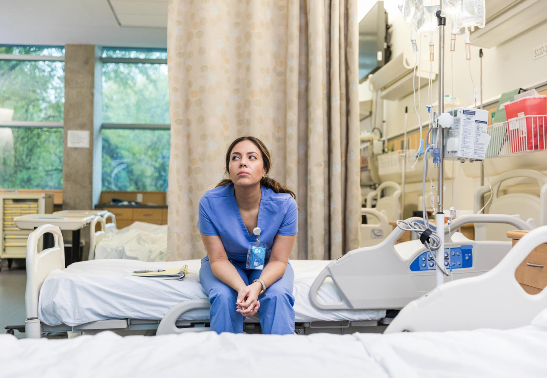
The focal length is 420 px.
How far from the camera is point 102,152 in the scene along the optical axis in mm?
6770

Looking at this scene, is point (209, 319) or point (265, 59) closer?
point (209, 319)

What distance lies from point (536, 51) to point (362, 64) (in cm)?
224

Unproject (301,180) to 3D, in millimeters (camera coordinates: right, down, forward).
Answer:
(194, -55, 2910)

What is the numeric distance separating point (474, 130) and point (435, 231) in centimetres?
44

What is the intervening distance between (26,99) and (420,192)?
19.7 ft

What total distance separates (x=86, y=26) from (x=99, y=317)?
16.1ft

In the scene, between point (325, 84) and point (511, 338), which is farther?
point (325, 84)

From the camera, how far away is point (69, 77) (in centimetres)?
627

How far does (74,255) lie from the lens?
11.9ft

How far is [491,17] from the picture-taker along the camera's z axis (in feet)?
8.75

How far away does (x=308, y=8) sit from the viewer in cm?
285

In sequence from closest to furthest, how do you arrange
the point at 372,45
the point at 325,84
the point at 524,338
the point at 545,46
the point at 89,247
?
the point at 524,338 < the point at 545,46 < the point at 325,84 < the point at 89,247 < the point at 372,45

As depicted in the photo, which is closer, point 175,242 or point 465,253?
point 465,253

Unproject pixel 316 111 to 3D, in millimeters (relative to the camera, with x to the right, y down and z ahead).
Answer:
(279, -509, 2785)

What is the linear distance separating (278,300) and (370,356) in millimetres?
761

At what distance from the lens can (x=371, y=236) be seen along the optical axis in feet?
12.2

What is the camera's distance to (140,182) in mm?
6766

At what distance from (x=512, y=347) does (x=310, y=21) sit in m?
2.36

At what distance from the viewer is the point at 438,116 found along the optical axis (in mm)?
1668

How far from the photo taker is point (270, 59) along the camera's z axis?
9.35ft

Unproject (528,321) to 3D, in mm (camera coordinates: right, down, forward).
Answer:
(780, 407, 1300)

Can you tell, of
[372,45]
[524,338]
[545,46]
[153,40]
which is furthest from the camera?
[153,40]
